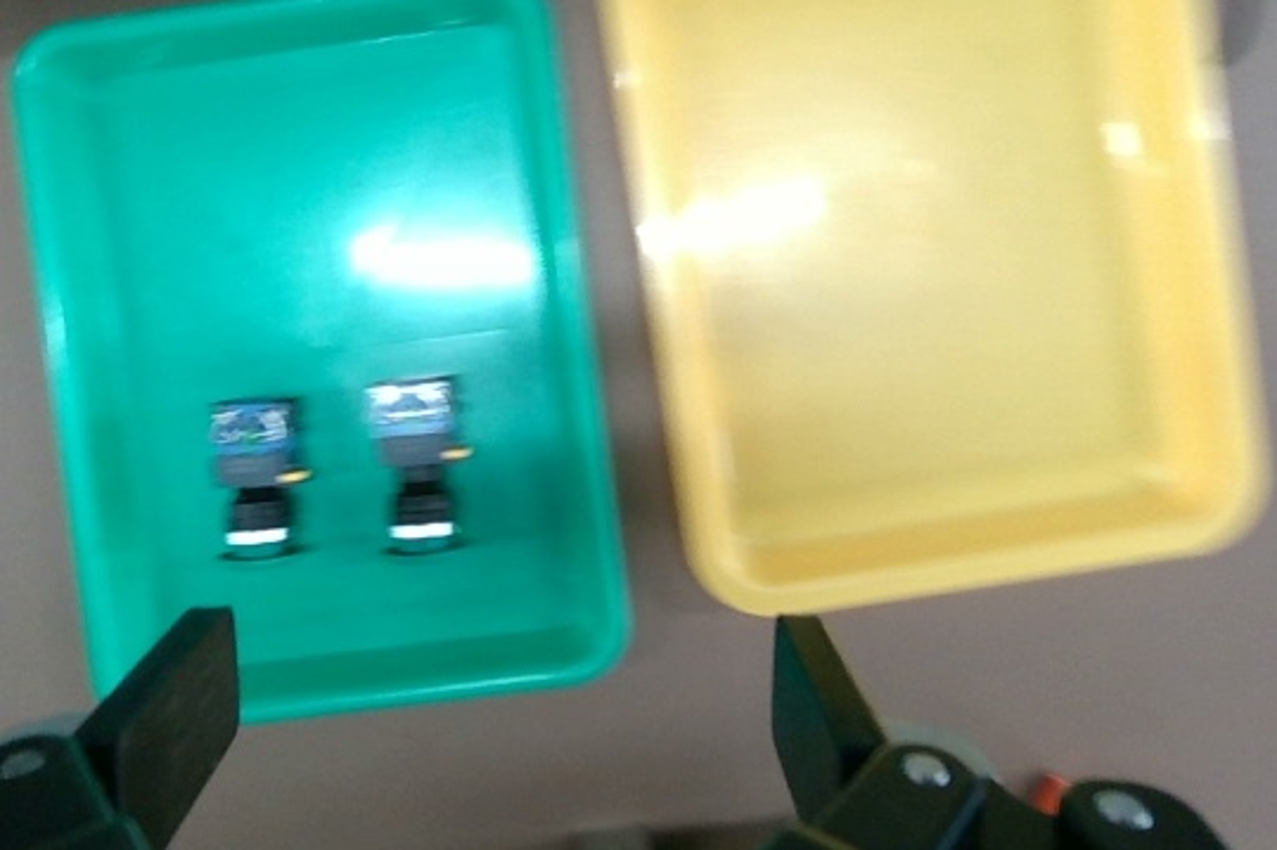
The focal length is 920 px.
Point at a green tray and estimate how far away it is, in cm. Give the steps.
Location: (302, 195)
Edge pixels: (52, 388), (588, 317)
Size in the image = √((588 - 52)² + (388 - 317)²) = 541 px
Real size ≈ 25.1 cm
Depth = focal length · real size / size in the image = 920 · 25.1 / 541 = 42.7 cm
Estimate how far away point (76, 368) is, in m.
0.429
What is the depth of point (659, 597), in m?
0.448
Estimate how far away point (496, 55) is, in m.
0.444
